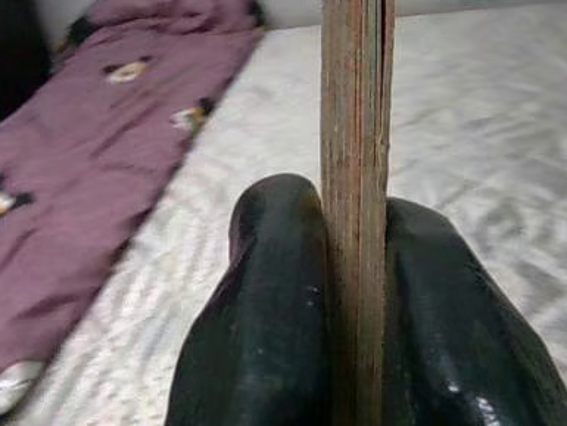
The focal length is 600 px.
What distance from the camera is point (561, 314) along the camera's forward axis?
572 mm

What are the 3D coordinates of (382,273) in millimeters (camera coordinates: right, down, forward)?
(13, 8, 78)

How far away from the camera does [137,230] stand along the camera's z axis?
0.819 meters

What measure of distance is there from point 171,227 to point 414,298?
0.763 m

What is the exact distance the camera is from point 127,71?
1256mm

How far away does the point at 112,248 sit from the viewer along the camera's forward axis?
770mm

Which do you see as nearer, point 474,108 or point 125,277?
point 125,277

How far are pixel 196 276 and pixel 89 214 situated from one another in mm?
214

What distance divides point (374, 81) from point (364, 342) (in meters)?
0.034

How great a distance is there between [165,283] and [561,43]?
2.831 feet

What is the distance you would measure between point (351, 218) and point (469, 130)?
0.852 metres

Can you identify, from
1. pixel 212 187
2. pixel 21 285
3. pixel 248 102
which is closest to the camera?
pixel 21 285

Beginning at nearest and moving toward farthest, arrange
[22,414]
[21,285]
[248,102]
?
1. [22,414]
2. [21,285]
3. [248,102]

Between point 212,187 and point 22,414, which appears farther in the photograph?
point 212,187

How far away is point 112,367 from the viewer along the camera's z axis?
62.5cm

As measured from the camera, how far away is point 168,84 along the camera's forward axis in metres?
1.147

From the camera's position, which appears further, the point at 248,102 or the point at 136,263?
the point at 248,102

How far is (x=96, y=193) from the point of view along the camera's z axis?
87.7 cm

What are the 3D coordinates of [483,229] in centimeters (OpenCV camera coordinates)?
(23.2, 1.9, 69.2)

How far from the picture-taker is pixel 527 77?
0.996 metres

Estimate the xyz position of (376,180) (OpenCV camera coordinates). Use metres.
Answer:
(0.012, -0.004, 0.078)

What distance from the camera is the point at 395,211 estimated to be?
0.082 m
